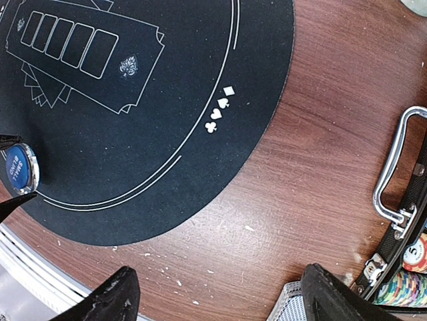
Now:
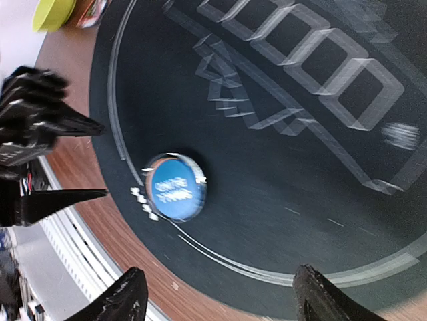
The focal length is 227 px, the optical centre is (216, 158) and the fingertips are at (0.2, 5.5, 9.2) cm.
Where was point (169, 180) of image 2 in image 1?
[13, 163]
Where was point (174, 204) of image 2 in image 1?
[20, 178]
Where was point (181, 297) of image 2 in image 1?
[66, 252]
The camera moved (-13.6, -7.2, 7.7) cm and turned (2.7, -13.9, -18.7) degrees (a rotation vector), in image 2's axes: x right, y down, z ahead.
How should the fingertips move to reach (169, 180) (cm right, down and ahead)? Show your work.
In image 1: (13, 163)
Lens distortion: too large to triangulate
Depth by eye ≈ 18.1 cm
Right of the camera = (x − centre x) × depth ÷ focal length = (169 − 216) × 18.1 ÷ 227 = -3.7 cm
Down from the camera = (y − centre y) × depth ÷ focal length = (180 − 158) × 18.1 ÷ 227 = 1.8 cm
From the fingertips = (right, down, depth) − fingertips = (-3.7, 1.8, 18.1) − (0.2, 5.5, 9.2) = (-3.9, -3.7, 8.9) cm
Would closing now pinch that exact spot? no
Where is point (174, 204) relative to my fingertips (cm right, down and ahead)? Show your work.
In image 1: (20, 178)
Lens distortion: too large to triangulate
Depth by eye ≈ 18.0 cm
Right of the camera ≈ -3.4 cm
Down from the camera ≈ 3.8 cm
From the fingertips = (right, down, depth) − fingertips = (-3.4, 3.8, 18.0) − (0.2, 5.5, 9.2) = (-3.6, -1.7, 8.8) cm
Would closing now pinch that exact spot? no
